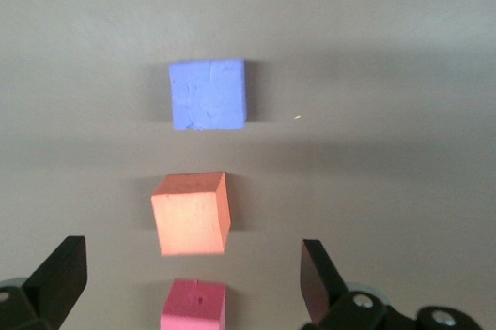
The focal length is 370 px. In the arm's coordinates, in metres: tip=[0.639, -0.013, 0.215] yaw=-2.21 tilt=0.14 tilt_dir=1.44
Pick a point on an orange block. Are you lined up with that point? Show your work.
Orange block: pixel (190, 202)
Going straight down, the gripper lands at: (232, 150)
Gap right in the picture ~ -0.035 m
Gap up in the picture ~ -0.038 m
Picture right, in the arm's axes = (cos(yaw), sin(yaw)) = (cos(-2.21), sin(-2.21)) = (-0.597, -0.803)
Picture up, in the arm's axes = (-sin(yaw), cos(yaw)) = (0.803, -0.597)
Move = gap right * picture right + gap up * picture up = -0.035 * (-0.597, -0.803) + (-0.038) * (0.803, -0.597) = (-0.010, 0.051) m
New position = tip + move = (0.639, -0.013) + (-0.010, 0.051) = (0.629, 0.038) m
Distance to move = sqrt((-0.010)**2 + 0.051**2) = 0.052 m
Lined up (within 0.02 m)? 0.052 >= 0.02, so no
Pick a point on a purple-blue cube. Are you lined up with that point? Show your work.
Purple-blue cube: pixel (207, 87)
Going straight down, the gripper lands at: (232, 150)
Gap right in the picture ~ -0.016 m
Gap up in the picture ~ 0.069 m
Picture right, in the arm's axes = (cos(yaw), sin(yaw)) = (cos(-2.21), sin(-2.21)) = (-0.597, -0.803)
Picture up, in the arm's axes = (-sin(yaw), cos(yaw)) = (0.803, -0.597)
Move = gap right * picture right + gap up * picture up = -0.016 * (-0.597, -0.803) + 0.069 * (0.803, -0.597) = (0.065, -0.028) m
New position = tip + move = (0.639, -0.013) + (0.065, -0.028) = (0.704, -0.041) m
Distance to move = sqrt(0.065**2 + (-0.028)**2) = 0.071 m
Lined up (within 0.02 m)? 0.071 >= 0.02, so no
